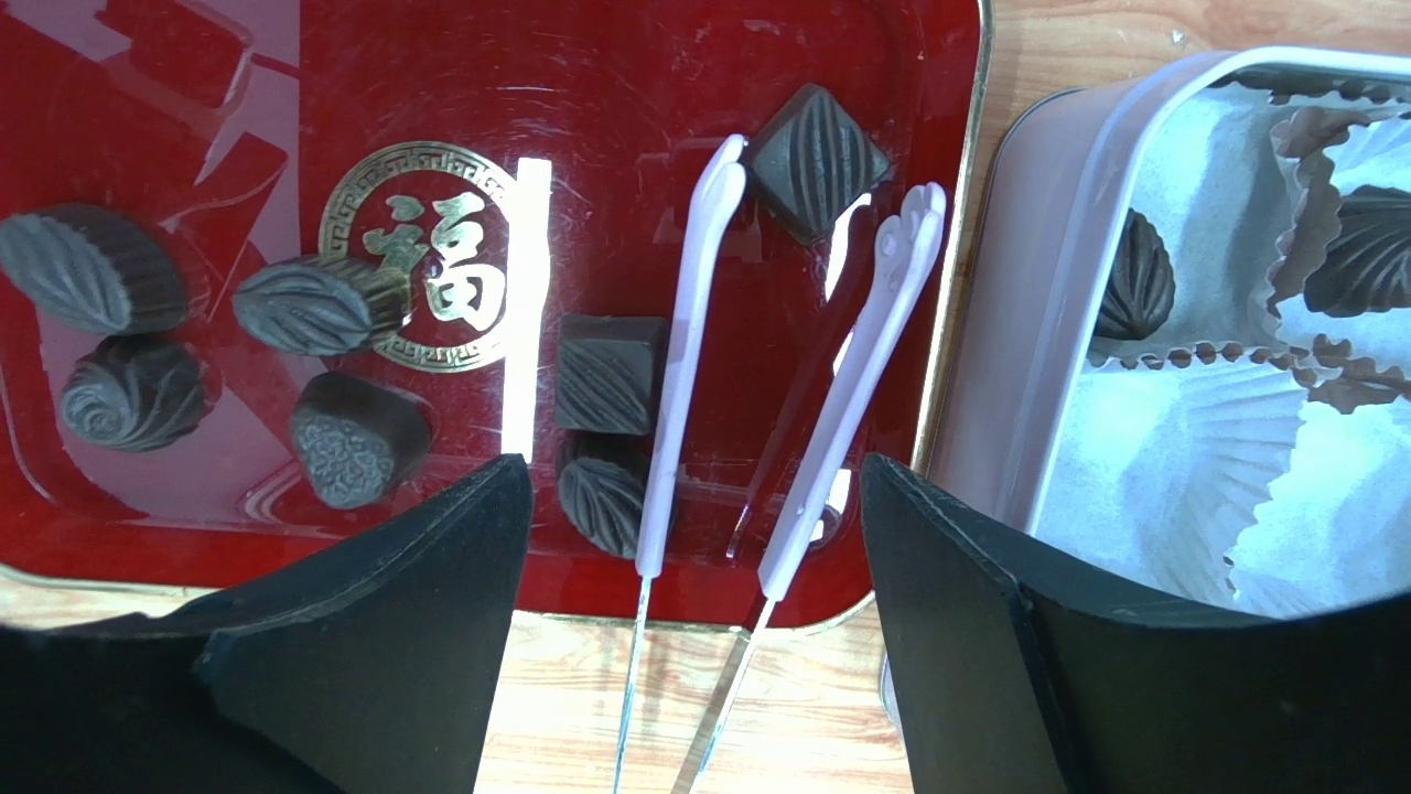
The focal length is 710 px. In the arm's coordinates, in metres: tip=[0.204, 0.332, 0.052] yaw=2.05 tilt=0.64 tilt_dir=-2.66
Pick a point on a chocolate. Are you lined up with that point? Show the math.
Chocolate: at (610, 373)
Where the gripper would land if lowered straight down: (696, 429)
Offset right in the image ≈ -0.019 m
Offset up in the image ≈ 0.018 m
Image right, in the arm's axes = (cos(yaw), sin(yaw)) = (cos(2.05), sin(2.05)) = (-0.461, 0.887)
Image up, in the arm's axes = (-sin(yaw), cos(yaw)) = (-0.887, -0.461)
Move = offset right · image right + offset up · image up = -0.019 · (-0.461, 0.887) + 0.018 · (-0.887, -0.461) = (-0.007, -0.025) m
Goal = tip + move = (0.204, 0.332) + (-0.007, -0.025) = (0.197, 0.307) m
Length of the move = √((-0.007)² + (-0.025)²) = 0.026 m
Lined up (within 0.02 m)? 0.026 ≥ 0.02, so no
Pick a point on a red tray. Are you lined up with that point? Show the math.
Red tray: at (415, 99)
Where the gripper would land if lowered straight down: (696, 429)
Offset right in the image ≈ -0.063 m
Offset up in the image ≈ 0.080 m
Image right, in the arm's axes = (cos(yaw), sin(yaw)) = (cos(2.05), sin(2.05)) = (-0.461, 0.887)
Image up, in the arm's axes = (-sin(yaw), cos(yaw)) = (-0.887, -0.461)
Move = offset right · image right + offset up · image up = -0.063 · (-0.461, 0.887) + 0.080 · (-0.887, -0.461) = (-0.042, -0.093) m
Goal = tip + move = (0.204, 0.332) + (-0.042, -0.093) = (0.162, 0.239) m
Length of the move = √((-0.042)² + (-0.093)²) = 0.102 m
Lined up (within 0.02 m)? 0.102 ≥ 0.02, so no
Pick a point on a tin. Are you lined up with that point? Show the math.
Tin: at (1026, 364)
Where the gripper would land if lowered straight down: (696, 429)
Offset right in the image ≈ 0.066 m
Offset up in the image ≈ 0.024 m
Image right, in the arm's axes = (cos(yaw), sin(yaw)) = (cos(2.05), sin(2.05)) = (-0.461, 0.887)
Image up, in the arm's axes = (-sin(yaw), cos(yaw)) = (-0.887, -0.461)
Move = offset right · image right + offset up · image up = 0.066 · (-0.461, 0.887) + 0.024 · (-0.887, -0.461) = (-0.052, 0.047) m
Goal = tip + move = (0.204, 0.332) + (-0.052, 0.047) = (0.152, 0.379) m
Length of the move = √((-0.052)² + 0.047²) = 0.070 m
Lined up (within 0.02 m)? 0.070 ≥ 0.02, so no
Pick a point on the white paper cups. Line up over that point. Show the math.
White paper cups: at (1226, 431)
Where the gripper would land if lowered straight down: (696, 429)
Offset right in the image ≈ 0.119 m
Offset up in the image ≈ 0.004 m
Image right, in the arm's axes = (cos(yaw), sin(yaw)) = (cos(2.05), sin(2.05)) = (-0.461, 0.887)
Image up, in the arm's axes = (-sin(yaw), cos(yaw)) = (-0.887, -0.461)
Move = offset right · image right + offset up · image up = 0.119 · (-0.461, 0.887) + 0.004 · (-0.887, -0.461) = (-0.058, 0.104) m
Goal = tip + move = (0.204, 0.332) + (-0.058, 0.104) = (0.146, 0.436) m
Length of the move = √((-0.058)² + 0.104²) = 0.119 m
Lined up already (within 0.02 m)? 0.119 ≥ 0.02, so no
